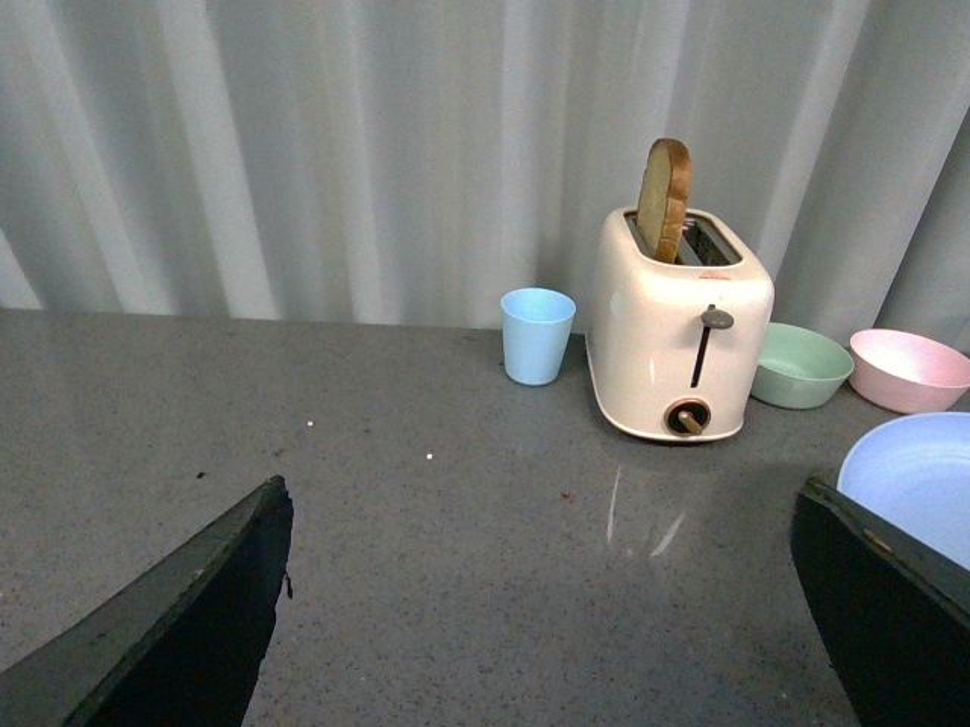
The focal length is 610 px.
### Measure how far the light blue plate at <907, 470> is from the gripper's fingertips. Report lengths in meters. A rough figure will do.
0.45 meters

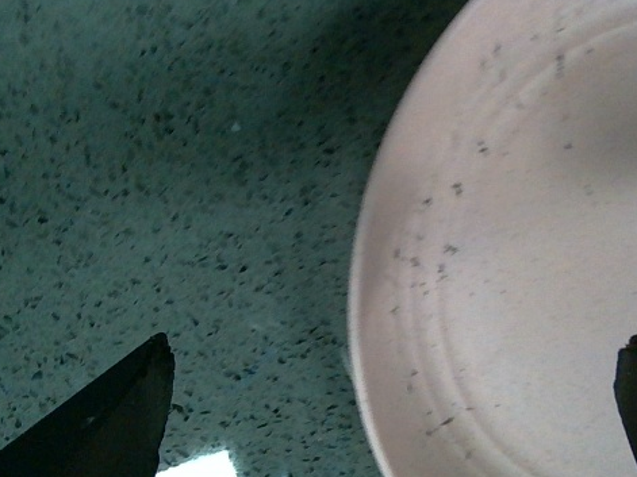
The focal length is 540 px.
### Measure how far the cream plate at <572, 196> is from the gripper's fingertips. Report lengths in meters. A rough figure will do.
0.09 meters

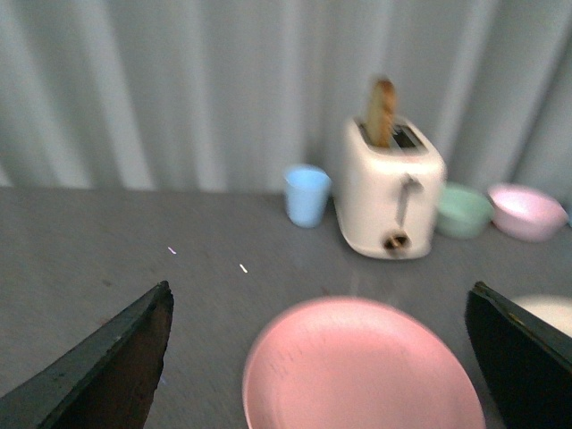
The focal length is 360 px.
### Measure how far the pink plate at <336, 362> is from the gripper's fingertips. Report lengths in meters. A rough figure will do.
0.34 meters

